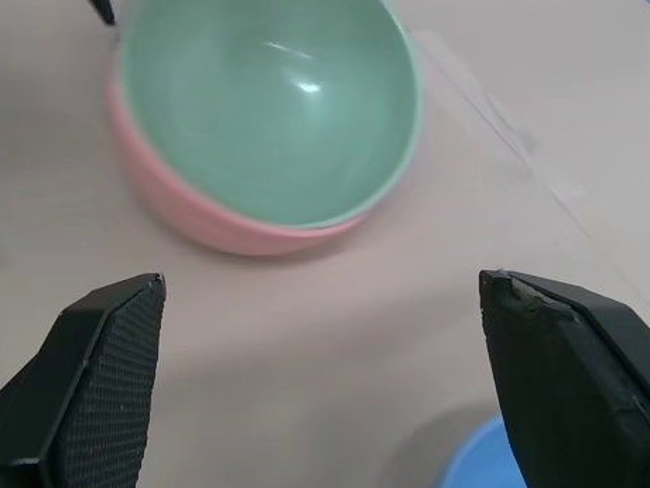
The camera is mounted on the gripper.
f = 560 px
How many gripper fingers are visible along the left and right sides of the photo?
Two gripper fingers
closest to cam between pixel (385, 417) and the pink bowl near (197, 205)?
The pink bowl near (197, 205).
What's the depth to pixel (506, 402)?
9.2 cm.
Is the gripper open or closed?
The gripper is open.
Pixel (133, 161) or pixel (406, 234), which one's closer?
Pixel (133, 161).
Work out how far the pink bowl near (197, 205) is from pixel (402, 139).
11.2 cm.
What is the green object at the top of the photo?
A green bowl
